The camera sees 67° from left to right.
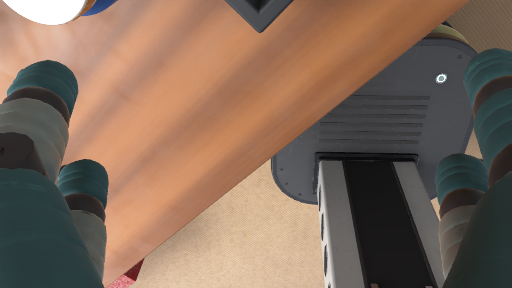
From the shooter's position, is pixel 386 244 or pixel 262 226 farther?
pixel 262 226

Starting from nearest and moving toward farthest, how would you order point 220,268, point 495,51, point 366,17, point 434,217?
point 495,51 < point 366,17 < point 434,217 < point 220,268

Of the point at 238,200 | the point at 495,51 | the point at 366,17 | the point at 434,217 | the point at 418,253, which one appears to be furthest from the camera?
the point at 238,200

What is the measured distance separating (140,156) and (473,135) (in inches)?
42.26

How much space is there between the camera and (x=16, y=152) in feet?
0.239

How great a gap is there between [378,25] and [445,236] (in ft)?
0.583

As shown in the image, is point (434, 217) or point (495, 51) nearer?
point (495, 51)

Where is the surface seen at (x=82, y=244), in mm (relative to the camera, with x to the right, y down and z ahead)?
(-28, 16, 62)

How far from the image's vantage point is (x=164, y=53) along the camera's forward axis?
273mm

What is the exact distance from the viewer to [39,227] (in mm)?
57

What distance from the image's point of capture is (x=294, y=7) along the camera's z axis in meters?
0.248

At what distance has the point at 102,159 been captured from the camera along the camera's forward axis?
0.332 metres

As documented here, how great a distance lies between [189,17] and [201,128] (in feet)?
0.286

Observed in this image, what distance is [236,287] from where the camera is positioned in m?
1.610

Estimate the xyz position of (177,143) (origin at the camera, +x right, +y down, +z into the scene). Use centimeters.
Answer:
(-6.4, 0.0, 31.6)

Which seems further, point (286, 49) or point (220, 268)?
point (220, 268)

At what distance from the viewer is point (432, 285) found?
1.982 feet

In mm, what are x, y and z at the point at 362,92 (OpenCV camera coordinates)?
(219, -106, 797)

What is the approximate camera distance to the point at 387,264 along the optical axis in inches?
25.16

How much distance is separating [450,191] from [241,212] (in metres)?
1.264

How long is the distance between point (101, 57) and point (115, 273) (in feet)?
0.831

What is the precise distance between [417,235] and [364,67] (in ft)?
1.695

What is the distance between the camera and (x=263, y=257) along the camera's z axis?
1490 millimetres
